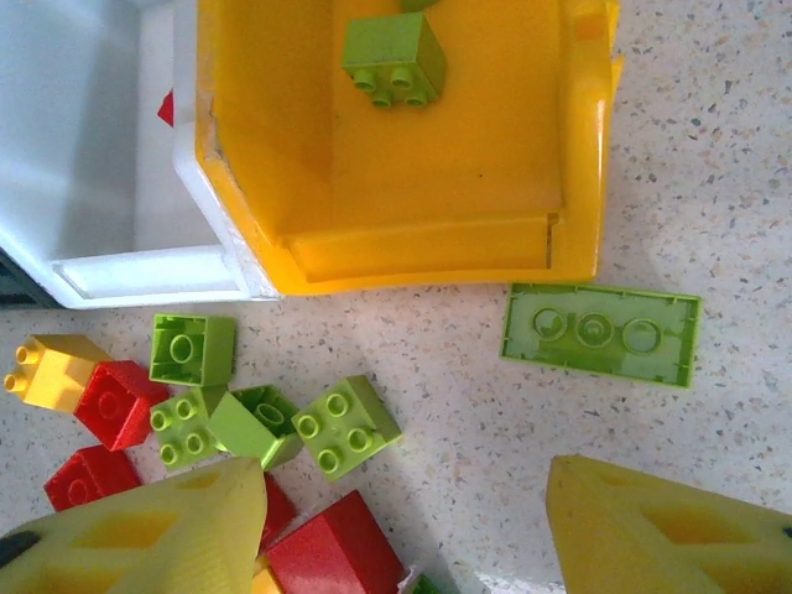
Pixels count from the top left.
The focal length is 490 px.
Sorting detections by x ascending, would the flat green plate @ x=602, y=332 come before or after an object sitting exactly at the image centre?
after
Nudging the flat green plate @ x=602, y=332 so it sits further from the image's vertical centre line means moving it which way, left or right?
right
